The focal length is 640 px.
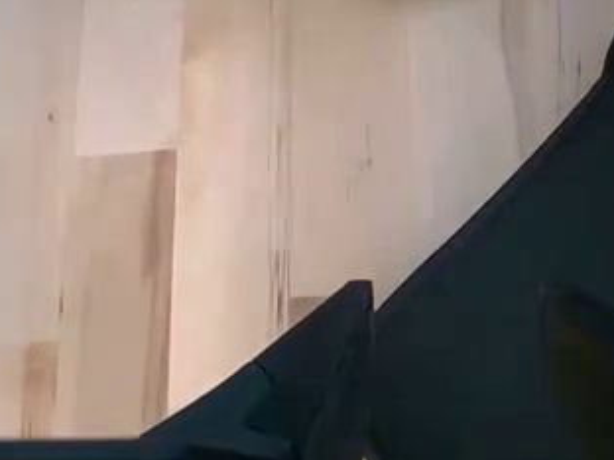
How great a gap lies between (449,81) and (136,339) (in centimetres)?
14.2

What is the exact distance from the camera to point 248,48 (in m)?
0.241

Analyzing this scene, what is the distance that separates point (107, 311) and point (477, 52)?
0.525 feet

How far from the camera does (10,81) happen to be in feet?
0.893

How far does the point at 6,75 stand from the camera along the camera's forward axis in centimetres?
27.3

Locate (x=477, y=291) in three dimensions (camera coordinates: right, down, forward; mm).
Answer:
(48, 17, 176)

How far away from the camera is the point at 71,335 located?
0.245m

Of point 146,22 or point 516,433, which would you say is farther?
point 146,22

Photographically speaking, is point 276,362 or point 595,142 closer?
point 276,362

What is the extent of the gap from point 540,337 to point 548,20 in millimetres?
110

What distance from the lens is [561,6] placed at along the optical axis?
20.6 cm

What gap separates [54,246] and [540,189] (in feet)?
0.585

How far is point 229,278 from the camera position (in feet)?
0.754

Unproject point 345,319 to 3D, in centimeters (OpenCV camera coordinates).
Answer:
(0.6, 1.2, 8.9)

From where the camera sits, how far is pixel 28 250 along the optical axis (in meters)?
0.257

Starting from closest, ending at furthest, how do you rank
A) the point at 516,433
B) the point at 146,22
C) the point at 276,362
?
the point at 276,362, the point at 516,433, the point at 146,22

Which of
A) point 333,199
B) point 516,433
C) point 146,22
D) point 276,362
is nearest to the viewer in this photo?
point 276,362

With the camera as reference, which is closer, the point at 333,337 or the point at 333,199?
the point at 333,337

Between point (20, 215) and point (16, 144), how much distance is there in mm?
29

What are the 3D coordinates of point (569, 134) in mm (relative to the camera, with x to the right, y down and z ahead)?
(76, -27, 175)

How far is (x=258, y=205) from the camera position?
0.230m

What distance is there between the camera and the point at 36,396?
24.6 cm
